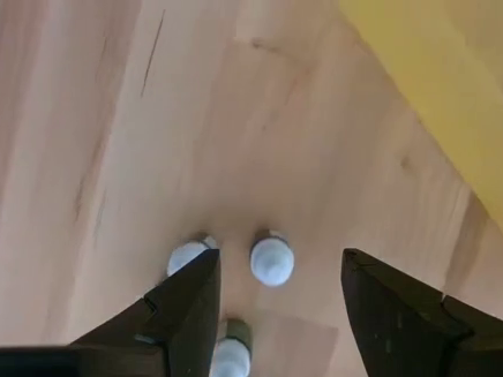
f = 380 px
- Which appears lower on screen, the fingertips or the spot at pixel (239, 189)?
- The fingertips are lower in the photo.
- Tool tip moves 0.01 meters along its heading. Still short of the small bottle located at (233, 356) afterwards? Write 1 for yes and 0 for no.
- 1
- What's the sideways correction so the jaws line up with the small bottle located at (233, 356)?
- The left-right offset of the small bottle located at (233, 356) with respect to the end effector is 0.018 meters to the left.
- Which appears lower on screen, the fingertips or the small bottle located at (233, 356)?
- The small bottle located at (233, 356) is lower in the picture.
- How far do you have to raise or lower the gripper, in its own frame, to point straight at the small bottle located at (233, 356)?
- The TCP, moving up or down in gripper coordinates to center on the small bottle located at (233, 356), needs to go 0.055 meters down.
